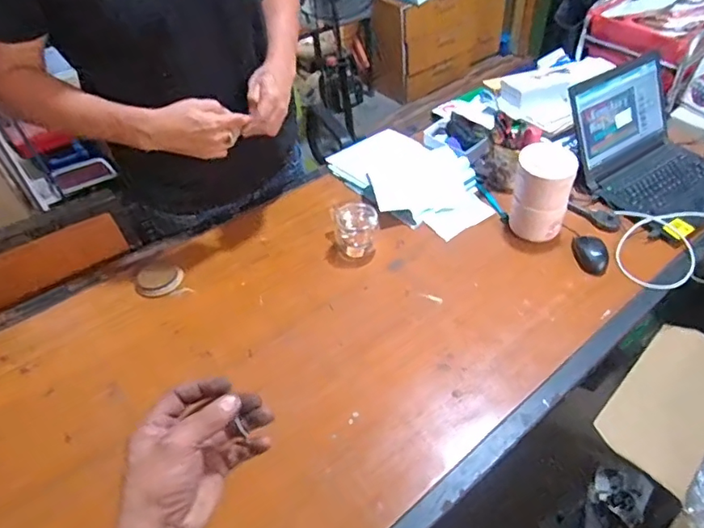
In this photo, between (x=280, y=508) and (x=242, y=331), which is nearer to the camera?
(x=280, y=508)

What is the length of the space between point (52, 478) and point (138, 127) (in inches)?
21.55

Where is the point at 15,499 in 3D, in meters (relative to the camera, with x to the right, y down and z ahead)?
(-0.454, 0.330, 0.789)

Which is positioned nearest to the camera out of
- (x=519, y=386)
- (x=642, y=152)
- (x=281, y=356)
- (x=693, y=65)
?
(x=519, y=386)

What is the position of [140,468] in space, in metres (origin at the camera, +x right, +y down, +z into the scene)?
(-0.156, 0.157, 0.417)

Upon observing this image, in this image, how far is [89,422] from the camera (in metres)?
0.873

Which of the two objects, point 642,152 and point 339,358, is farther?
point 642,152

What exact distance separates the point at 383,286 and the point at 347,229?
0.141 m

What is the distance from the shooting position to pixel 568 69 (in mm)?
1395

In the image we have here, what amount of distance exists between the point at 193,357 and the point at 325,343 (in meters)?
0.222

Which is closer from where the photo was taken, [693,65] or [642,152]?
[642,152]

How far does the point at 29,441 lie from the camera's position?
0.857 metres

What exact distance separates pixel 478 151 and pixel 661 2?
2.811 ft

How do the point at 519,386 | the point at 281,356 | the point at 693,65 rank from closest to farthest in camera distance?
the point at 519,386 → the point at 281,356 → the point at 693,65

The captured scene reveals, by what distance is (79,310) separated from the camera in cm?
104.9

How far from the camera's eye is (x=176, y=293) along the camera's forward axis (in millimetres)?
1049

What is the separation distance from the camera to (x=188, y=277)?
107.6 cm

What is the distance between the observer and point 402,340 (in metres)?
0.914

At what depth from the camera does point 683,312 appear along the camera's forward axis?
128.8cm

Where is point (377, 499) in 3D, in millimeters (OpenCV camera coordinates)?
(41, 340, 724)

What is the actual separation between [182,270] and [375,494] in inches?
23.44

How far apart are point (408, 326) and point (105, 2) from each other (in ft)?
2.350

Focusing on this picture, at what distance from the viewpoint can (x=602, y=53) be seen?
1.486 metres
